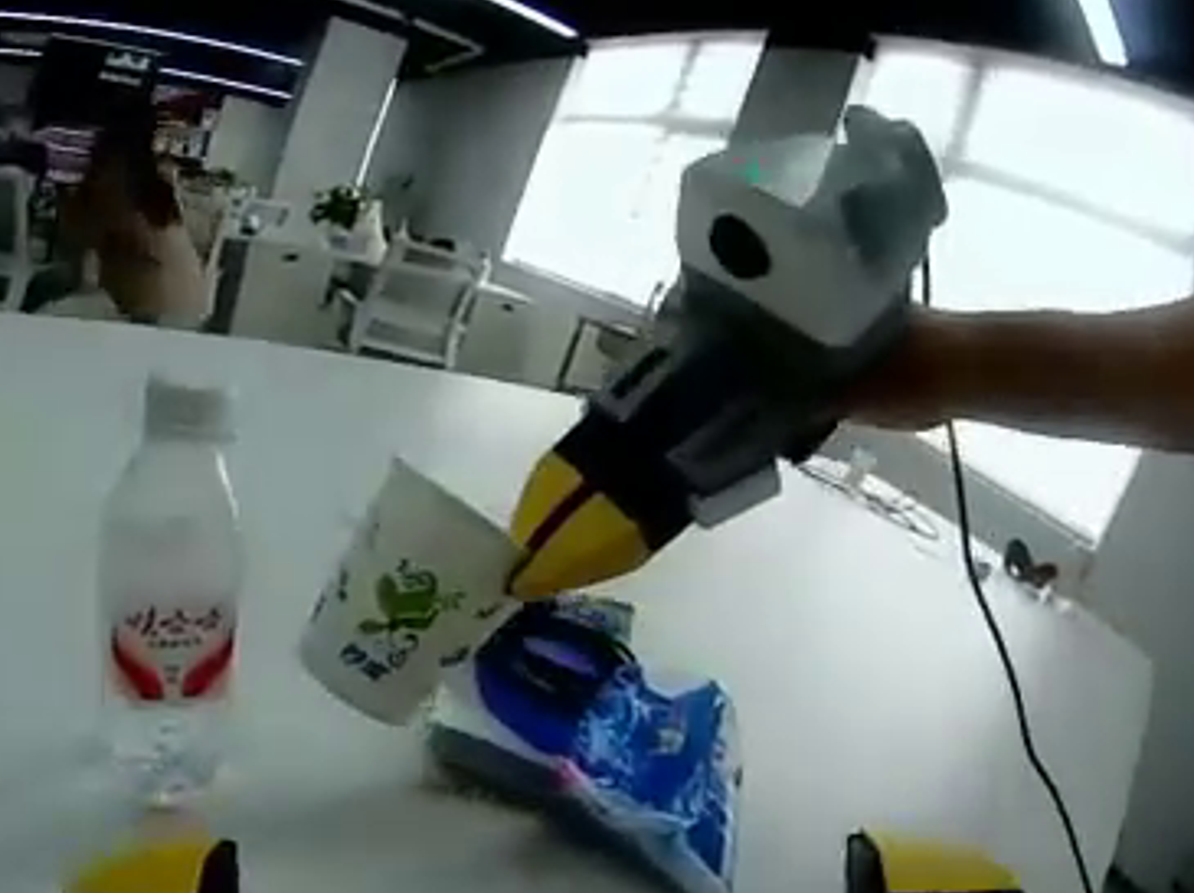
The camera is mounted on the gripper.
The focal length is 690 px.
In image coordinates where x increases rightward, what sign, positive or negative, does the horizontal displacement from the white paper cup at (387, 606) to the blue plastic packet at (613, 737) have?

positive

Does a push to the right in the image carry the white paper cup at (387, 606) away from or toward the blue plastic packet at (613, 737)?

toward

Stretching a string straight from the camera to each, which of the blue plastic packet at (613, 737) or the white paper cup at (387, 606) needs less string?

the white paper cup

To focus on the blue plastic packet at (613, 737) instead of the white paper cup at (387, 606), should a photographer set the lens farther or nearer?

farther

